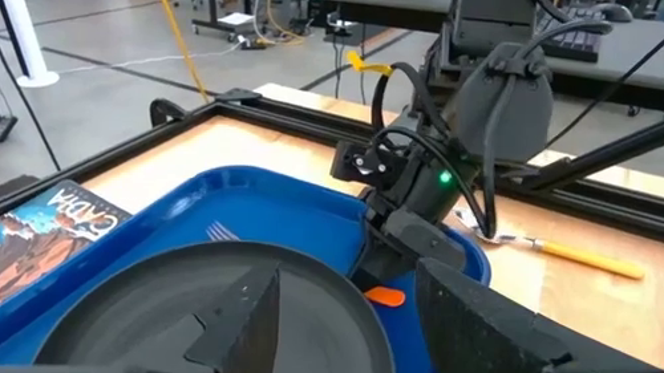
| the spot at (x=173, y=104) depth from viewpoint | 68.9 centimeters |
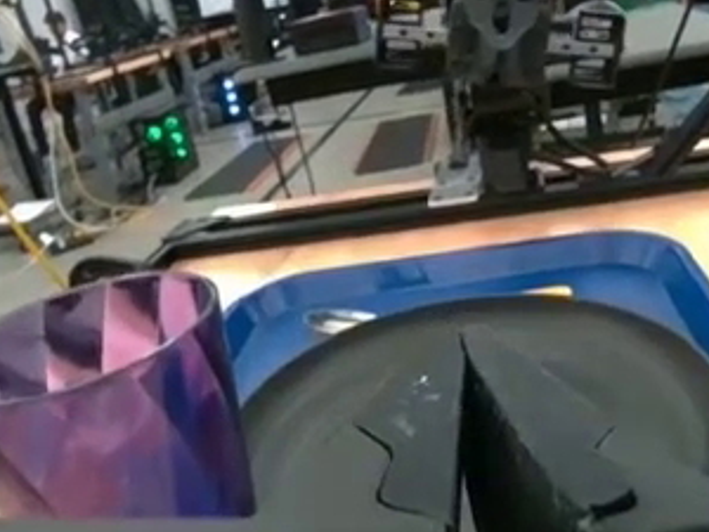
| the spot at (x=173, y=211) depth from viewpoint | 475.2 centimeters |
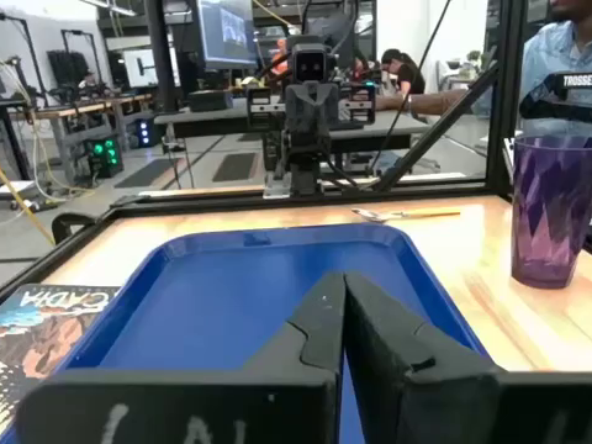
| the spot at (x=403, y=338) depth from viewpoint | 6.8 centimeters |
